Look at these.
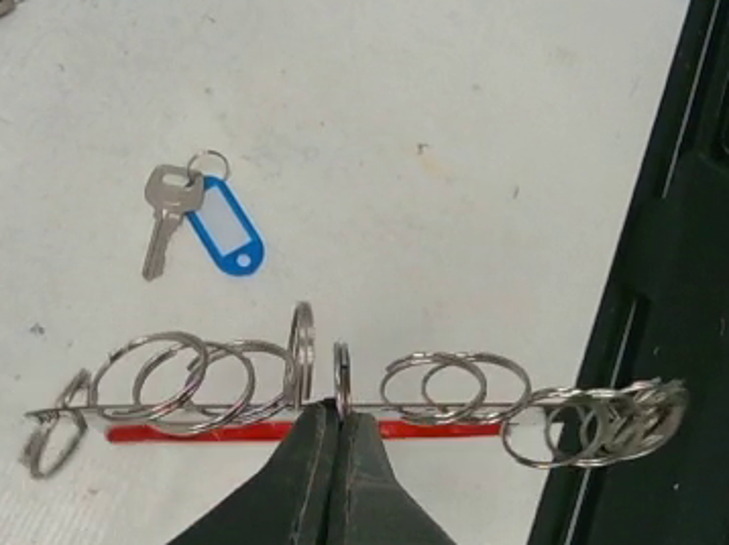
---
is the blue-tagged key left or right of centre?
Left.
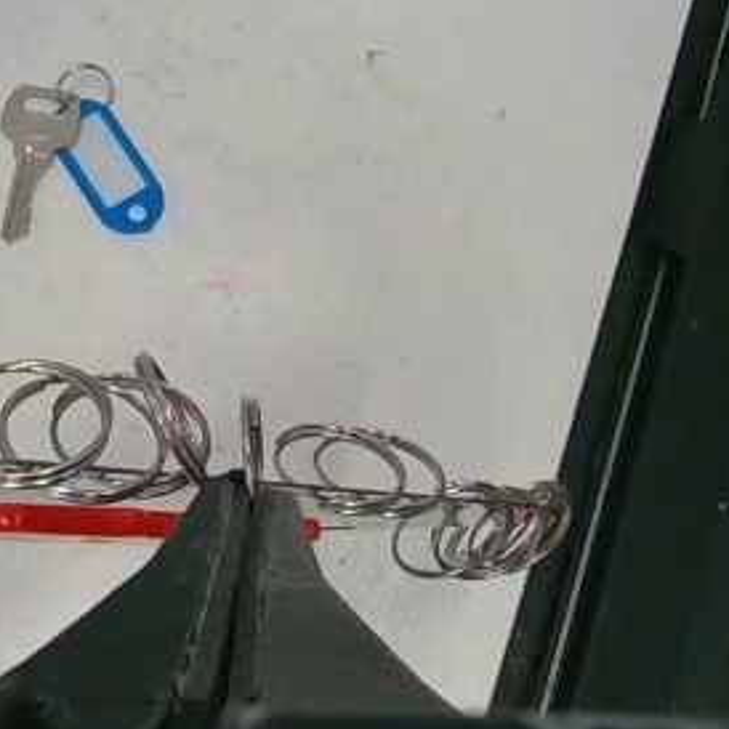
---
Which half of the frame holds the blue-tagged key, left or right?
Left.
